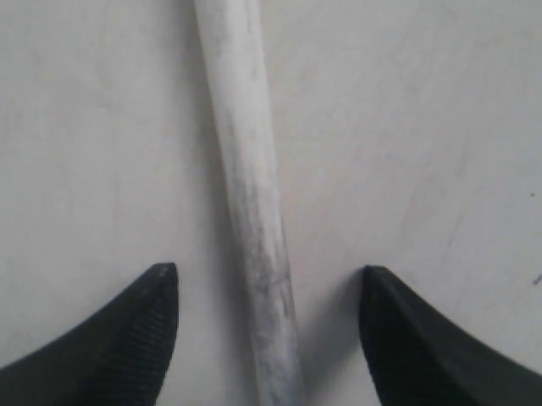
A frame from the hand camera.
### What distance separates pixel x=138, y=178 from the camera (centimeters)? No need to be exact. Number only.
12

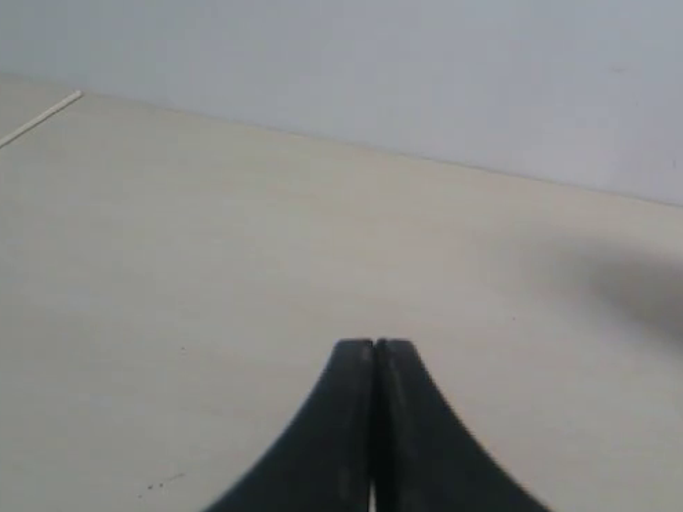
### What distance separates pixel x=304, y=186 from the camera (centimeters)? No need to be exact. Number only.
61

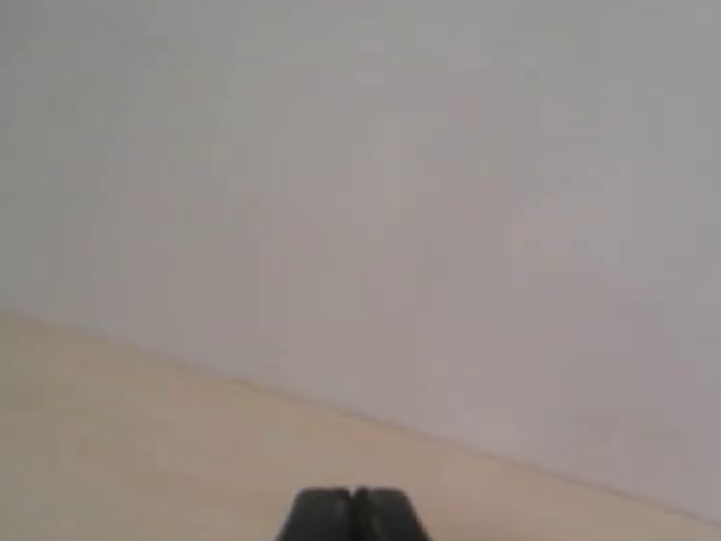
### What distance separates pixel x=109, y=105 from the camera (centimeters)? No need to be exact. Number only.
64

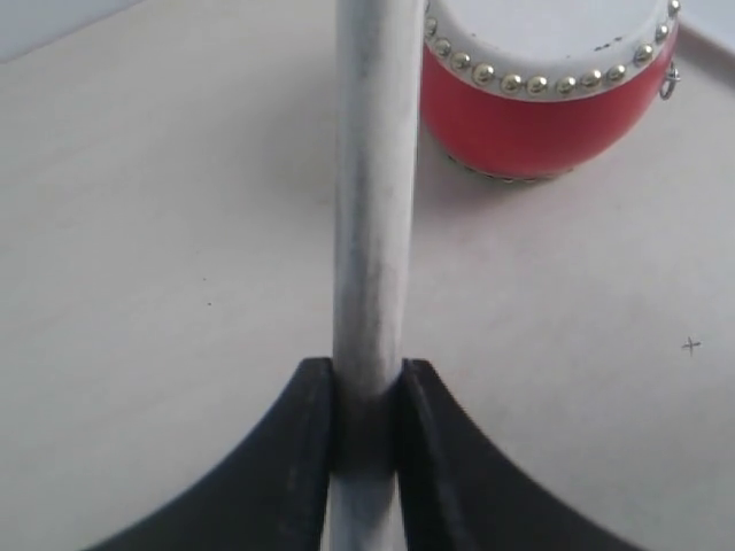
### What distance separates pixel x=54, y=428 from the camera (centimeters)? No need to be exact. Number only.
33

